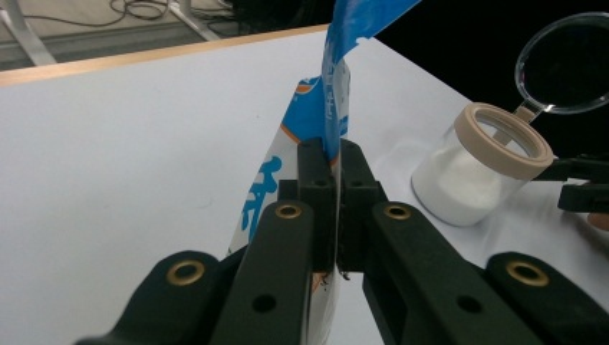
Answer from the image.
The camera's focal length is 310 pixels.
Operator: What distance separates the point at x=312, y=127 from the bag at x=331, y=108?
Robot: Estimated: 0.025 meters.
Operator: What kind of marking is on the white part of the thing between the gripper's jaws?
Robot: Blue lettering
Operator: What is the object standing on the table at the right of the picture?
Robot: A jar of white powder
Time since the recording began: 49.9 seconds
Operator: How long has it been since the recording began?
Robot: 49.9 seconds
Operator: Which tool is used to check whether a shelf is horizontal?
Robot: A spirit level
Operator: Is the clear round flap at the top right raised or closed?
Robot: The clear flap is raised.
Operator: Where along the depth axis is the point at x=299, y=144, counting from the camera?
Robot: It's about 0.118 meters away.
